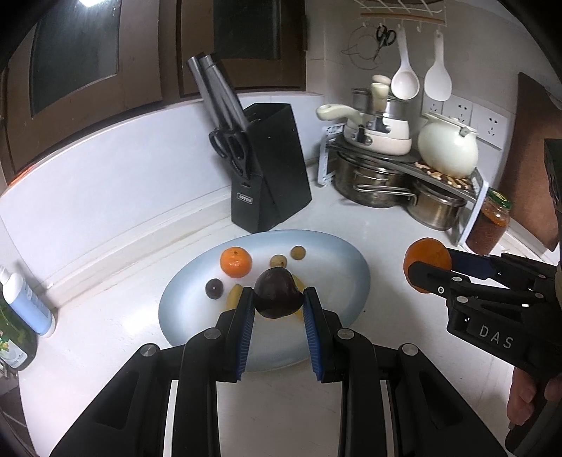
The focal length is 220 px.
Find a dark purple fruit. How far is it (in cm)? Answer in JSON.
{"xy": [278, 294], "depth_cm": 10.9}
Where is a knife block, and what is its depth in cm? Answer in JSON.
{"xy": [269, 176], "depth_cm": 34.7}
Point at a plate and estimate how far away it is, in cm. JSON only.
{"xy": [355, 278], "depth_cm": 30.7}
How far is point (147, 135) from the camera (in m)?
0.274
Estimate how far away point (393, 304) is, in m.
0.278
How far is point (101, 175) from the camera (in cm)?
24.8
